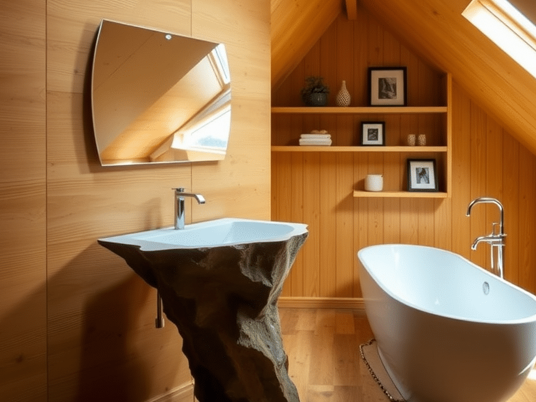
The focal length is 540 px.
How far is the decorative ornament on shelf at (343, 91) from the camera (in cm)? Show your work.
Opposite edges: (343, 79), (343, 106)
Physical size ≈ 20.6 cm
Size in the image = 106 − 79 = 27 px
Distance from the camera = focal length × physical size / size in the image = 540 × 20.6 / 27 = 412.0 cm
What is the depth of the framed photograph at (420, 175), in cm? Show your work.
Opposite edges: (421, 159), (421, 192)
Physical size ≈ 25.4 cm
Size in the image = 192 − 159 = 33 px
Distance from the camera = focal length × physical size / size in the image = 540 × 25.4 / 33 = 415.6 cm
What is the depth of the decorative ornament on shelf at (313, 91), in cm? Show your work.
Opposite edges: (315, 76), (315, 106)
Physical size ≈ 23.3 cm
Size in the image = 106 − 76 = 30 px
Distance from the camera = focal length × physical size / size in the image = 540 × 23.3 / 30 = 419.4 cm
